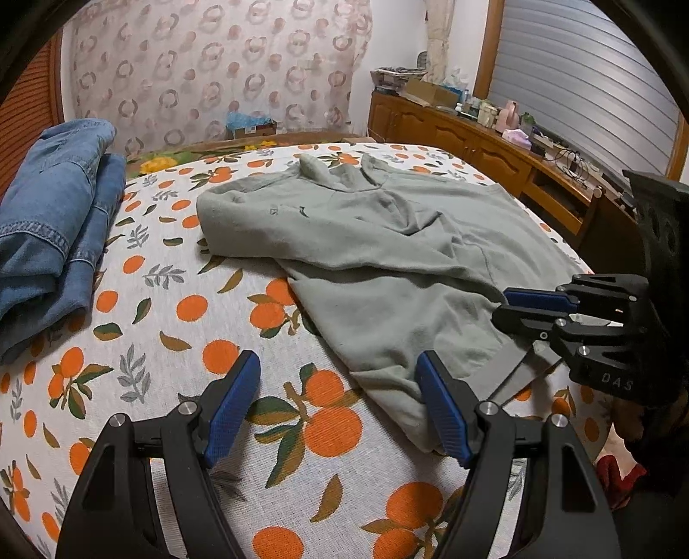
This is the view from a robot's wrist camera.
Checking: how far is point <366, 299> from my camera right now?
0.150 m from the camera.
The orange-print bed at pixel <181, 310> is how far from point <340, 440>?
Around 0.117 m, point to point.
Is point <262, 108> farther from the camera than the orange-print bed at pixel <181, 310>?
yes
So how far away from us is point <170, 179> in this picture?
I'd estimate 0.258 m.
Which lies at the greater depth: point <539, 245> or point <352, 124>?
Point <352, 124> lies farther out.
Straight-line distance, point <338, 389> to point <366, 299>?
Roughly 0.053 m in a straight line.
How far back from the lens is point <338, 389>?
Looks like 0.124 m.
